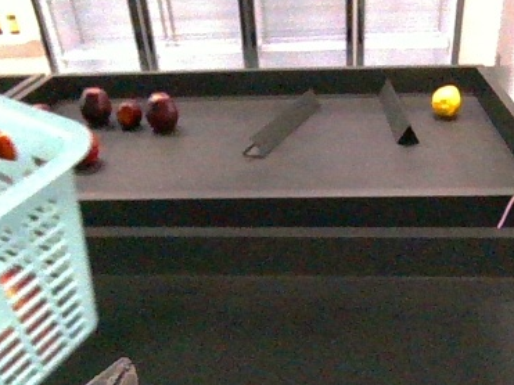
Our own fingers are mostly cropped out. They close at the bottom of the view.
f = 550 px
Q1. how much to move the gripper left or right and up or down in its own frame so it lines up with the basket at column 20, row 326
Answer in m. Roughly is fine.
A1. 0.23 metres to the left, 0.18 metres down

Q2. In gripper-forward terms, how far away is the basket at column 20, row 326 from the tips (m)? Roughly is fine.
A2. 0.26 metres

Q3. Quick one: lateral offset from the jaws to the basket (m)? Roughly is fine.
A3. 0.23 metres to the left

